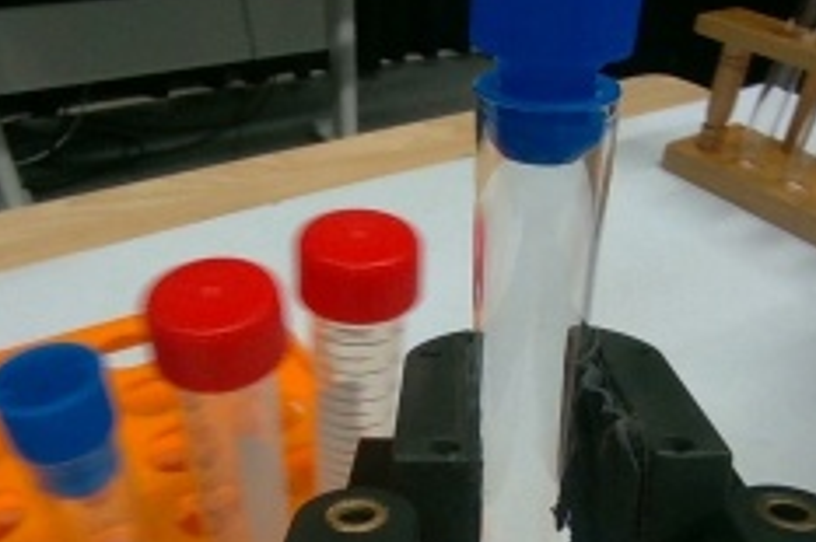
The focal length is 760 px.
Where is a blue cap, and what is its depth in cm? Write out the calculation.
Pixel: (43, 386)
Edges: (28, 351), (104, 485)
Span in the image = sqrt((104 - 28)**2 + (485 - 351)**2) = 154 px
Physical span ~ 2.3 cm
Depth = focal length * physical span / span in the image = 760 * 2.3 / 154 = 11.4 cm
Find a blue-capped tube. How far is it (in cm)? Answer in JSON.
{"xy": [555, 8], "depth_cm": 5.4}
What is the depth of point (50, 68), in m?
1.46
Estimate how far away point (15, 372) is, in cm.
10.8
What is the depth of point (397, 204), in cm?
38.9
